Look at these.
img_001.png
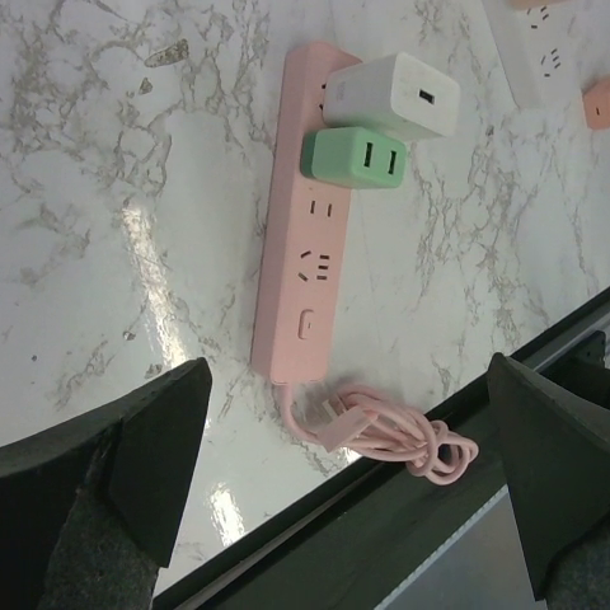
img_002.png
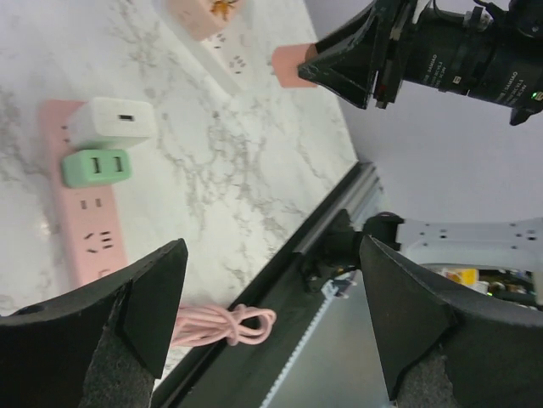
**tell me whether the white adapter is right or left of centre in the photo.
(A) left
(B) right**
A

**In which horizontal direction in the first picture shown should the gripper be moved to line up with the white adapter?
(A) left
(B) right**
B

